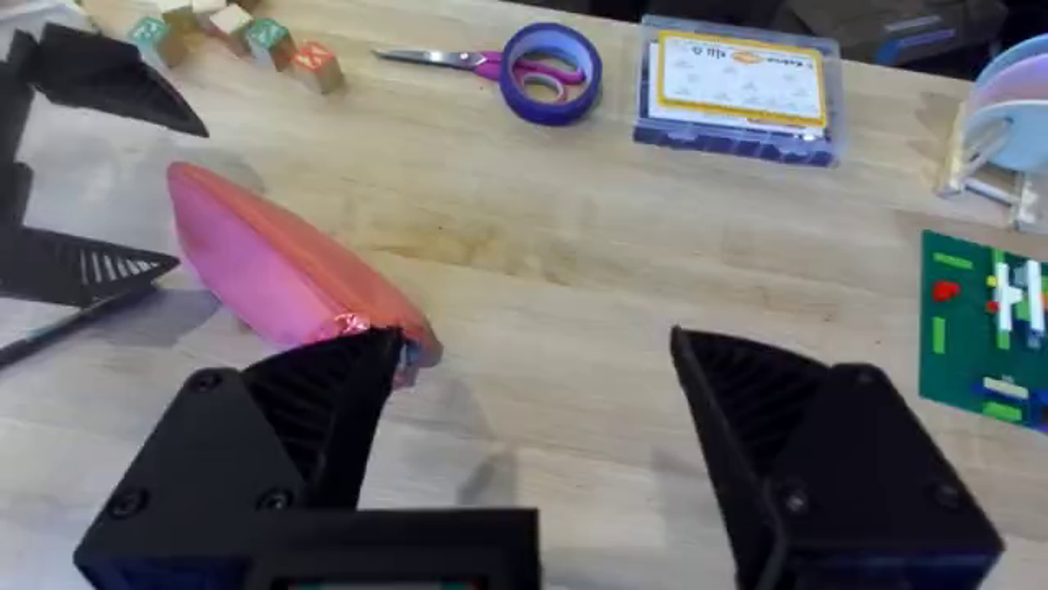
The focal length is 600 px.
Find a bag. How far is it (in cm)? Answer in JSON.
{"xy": [280, 269], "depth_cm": 41.0}
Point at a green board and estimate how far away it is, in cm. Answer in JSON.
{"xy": [983, 328], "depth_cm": 50.9}
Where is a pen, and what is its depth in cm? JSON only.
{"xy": [66, 328], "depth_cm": 46.6}
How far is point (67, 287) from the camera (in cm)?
36.8
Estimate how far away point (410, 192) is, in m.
0.535
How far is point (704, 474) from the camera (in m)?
0.452
